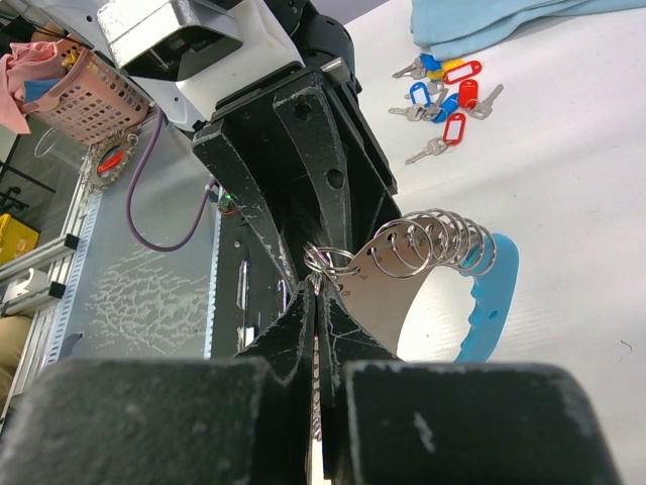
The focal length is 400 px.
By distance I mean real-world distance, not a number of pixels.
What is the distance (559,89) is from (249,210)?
0.41 m

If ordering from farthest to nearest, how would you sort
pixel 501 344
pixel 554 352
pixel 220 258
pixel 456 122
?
pixel 220 258
pixel 456 122
pixel 501 344
pixel 554 352

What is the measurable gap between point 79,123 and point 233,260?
2.001 feet

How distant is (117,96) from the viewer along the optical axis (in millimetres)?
836

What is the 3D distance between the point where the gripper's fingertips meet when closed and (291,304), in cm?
3.5

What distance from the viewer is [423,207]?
1.491 feet

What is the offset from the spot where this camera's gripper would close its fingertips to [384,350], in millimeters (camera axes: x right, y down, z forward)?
(14, 5, -68)

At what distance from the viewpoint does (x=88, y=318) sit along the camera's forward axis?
0.68 m

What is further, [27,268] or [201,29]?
[27,268]

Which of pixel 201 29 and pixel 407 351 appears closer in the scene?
pixel 201 29

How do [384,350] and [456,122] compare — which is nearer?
[384,350]

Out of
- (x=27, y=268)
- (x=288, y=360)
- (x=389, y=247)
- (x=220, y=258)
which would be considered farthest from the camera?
(x=27, y=268)

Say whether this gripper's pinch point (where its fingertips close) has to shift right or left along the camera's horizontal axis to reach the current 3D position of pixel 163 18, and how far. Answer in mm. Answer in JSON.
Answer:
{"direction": "left", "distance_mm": 54}

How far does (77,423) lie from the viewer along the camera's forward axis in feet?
0.10

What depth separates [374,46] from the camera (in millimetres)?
616

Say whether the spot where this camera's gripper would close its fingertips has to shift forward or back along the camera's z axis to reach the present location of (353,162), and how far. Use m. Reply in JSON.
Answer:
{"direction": "forward", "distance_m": 0.042}

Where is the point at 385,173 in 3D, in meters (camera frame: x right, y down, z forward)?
(0.035, -0.040, 0.221)

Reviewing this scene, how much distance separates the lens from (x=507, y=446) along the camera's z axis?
30 mm

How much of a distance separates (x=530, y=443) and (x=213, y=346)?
20.55 inches

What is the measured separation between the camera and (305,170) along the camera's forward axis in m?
0.19

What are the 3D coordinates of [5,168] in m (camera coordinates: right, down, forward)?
(-2.416, -0.575, 2.970)

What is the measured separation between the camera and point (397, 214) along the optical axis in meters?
0.22

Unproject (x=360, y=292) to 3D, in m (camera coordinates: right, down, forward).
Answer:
(0.017, 0.022, 0.177)

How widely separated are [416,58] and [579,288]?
0.39 m

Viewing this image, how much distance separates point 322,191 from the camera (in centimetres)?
17.8

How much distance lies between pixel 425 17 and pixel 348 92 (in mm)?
459

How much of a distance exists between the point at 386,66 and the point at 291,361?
59.4 cm
